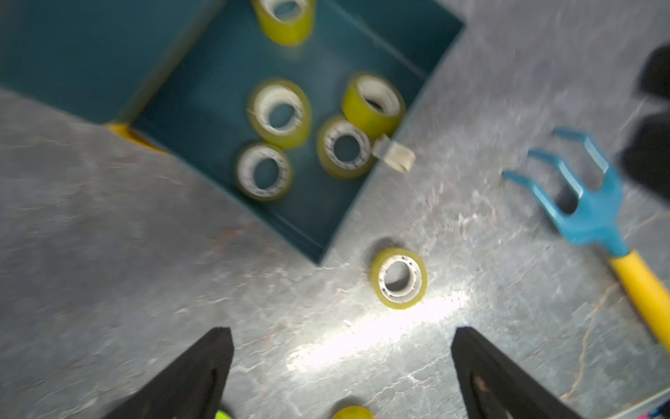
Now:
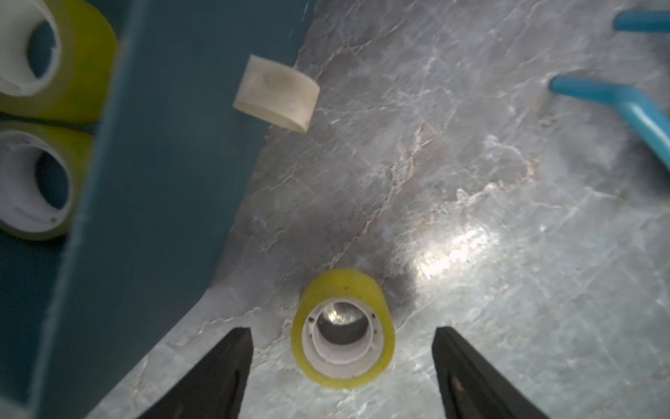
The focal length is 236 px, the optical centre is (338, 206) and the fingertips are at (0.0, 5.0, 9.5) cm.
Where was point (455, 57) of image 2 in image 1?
[461, 154]
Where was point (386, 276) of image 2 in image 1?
[420, 255]
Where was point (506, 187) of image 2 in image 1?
[482, 217]
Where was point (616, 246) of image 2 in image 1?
[534, 257]
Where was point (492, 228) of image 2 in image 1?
[475, 238]
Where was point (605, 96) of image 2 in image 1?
[525, 182]
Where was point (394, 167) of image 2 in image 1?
[429, 198]
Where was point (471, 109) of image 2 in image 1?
[467, 178]
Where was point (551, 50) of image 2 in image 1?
[502, 159]
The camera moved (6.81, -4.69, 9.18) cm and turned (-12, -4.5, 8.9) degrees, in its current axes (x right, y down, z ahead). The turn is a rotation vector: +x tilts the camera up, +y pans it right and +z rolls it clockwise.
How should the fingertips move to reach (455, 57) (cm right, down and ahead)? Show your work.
Match in image 1: (461, 154)
Lens distortion: small, but non-square pixels can throw off triangulation
Depth ≈ 9.8 cm
Right of the camera ≈ 4.9 cm
Down from the camera ≈ -5.8 cm
Offset = (right, down, depth) - fingertips = (4.9, -5.8, 9.8) - (0.0, 5.0, 9.5) = (4.9, -10.8, 0.3) cm
Between the fingers? no
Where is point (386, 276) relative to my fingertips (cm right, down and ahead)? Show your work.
Match in image 1: (420, 255)
Lens distortion: small
Without the rotation = (420, 255) rotated by (12, 4.5, -8.9) degrees = (443, 191)
Disparity in y = 191 - 276 = -85 px
Pixels from centre = 191 - 206 = -15 px
Depth = (focal length * move down - pixels from centre * move ahead) / disparity = (236 * (-4.69) - (-15) * 9.18) / (-85) = (-1106.84 - (-137.7)) / (-85) = -969.14 / (-85) = 11.4 cm
Right of the camera ≈ 2.4 cm
Down from the camera ≈ 3.2 cm
Offset = (right, down, depth) - fingertips = (2.4, 3.2, 11.4) - (0.0, 5.0, 9.5) = (2.4, -1.8, 1.9) cm
Between the fingers? no
